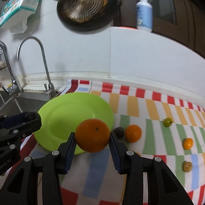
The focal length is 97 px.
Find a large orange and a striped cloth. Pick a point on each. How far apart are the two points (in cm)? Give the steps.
Large orange: at (92, 135), depth ~ 9.7 cm
Striped cloth: at (154, 110), depth ~ 27.9 cm
Gap across the image ~ 20.8 cm
Depth gap = 27.9 - 9.7 = 18.2 cm
Total distance = sqrt(gap across the image**2 + depth gap**2) = sqrt(20.8**2 + 18.2**2) = 27.6 cm
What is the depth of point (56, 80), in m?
0.433
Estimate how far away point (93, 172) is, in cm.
15.6
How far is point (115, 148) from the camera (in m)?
0.080
